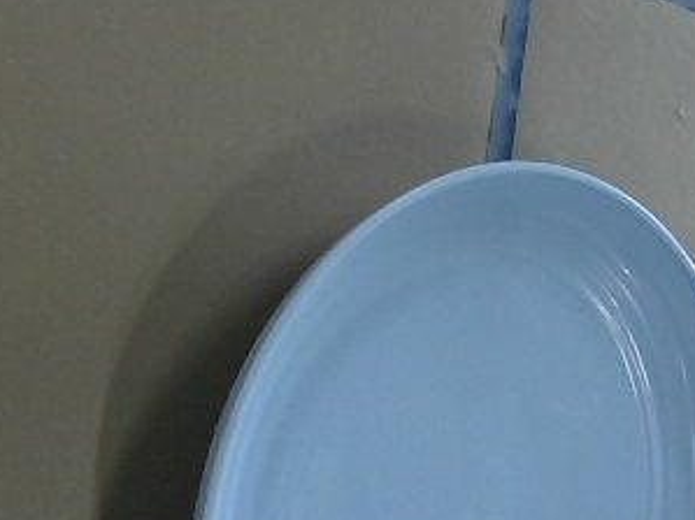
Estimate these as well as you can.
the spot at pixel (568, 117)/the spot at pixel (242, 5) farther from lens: the spot at pixel (568, 117)
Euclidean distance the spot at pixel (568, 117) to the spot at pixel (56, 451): 18.3 cm
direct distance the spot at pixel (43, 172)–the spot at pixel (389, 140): 9.7 cm
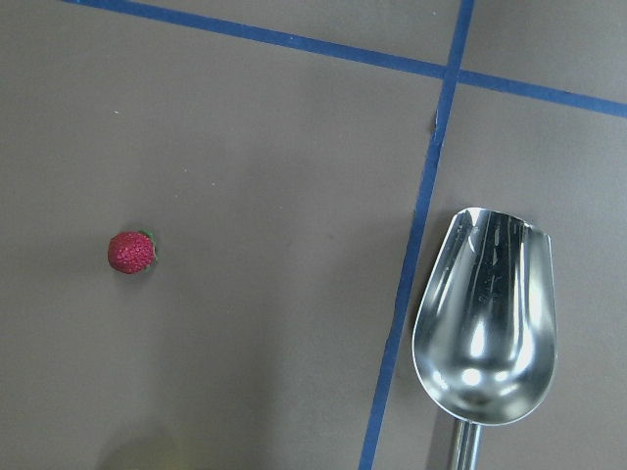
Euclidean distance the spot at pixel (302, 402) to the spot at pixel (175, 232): 16.0 cm
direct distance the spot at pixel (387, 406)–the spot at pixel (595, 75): 29.4 cm
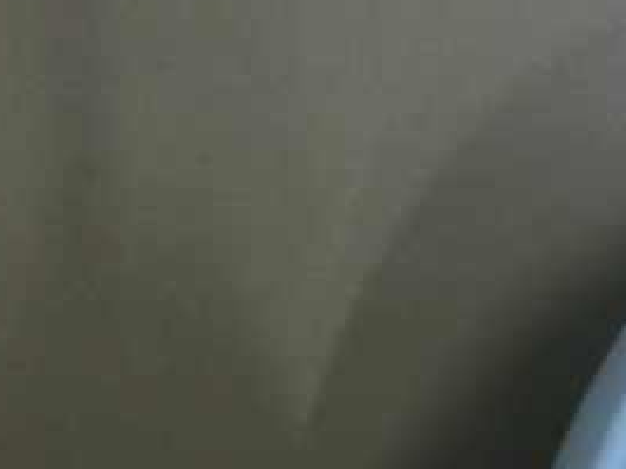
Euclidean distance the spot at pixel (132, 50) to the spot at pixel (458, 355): 6.4 cm
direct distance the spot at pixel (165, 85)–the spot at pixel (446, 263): 4.8 cm
